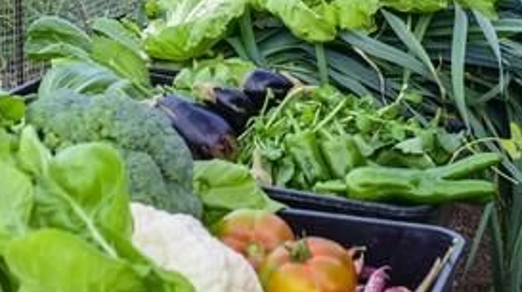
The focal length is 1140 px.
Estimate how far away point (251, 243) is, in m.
1.439
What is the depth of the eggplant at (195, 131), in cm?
193.2
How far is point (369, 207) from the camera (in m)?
1.709
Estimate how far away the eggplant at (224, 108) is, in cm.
211.1
